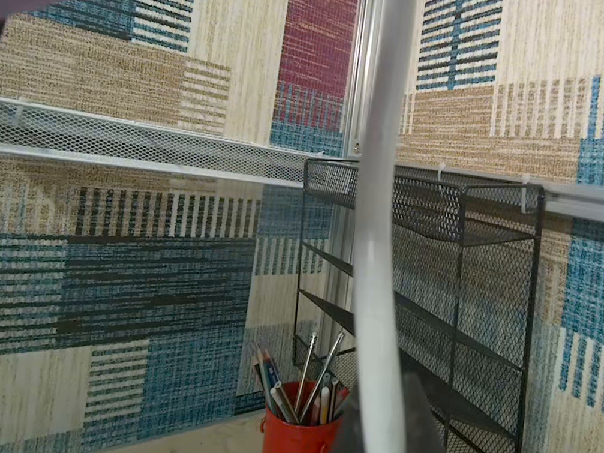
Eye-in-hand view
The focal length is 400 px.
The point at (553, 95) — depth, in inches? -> Around 15.5 inches.
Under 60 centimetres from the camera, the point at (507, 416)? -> yes
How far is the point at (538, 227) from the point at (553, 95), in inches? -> Roughly 5.6 inches in a straight line.
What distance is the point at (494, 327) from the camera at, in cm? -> Depth: 47.5 centimetres.
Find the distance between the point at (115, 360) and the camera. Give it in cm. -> Roughly 67.4 centimetres.
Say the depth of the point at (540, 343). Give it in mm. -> The camera is 428 millimetres from the point at (540, 343).
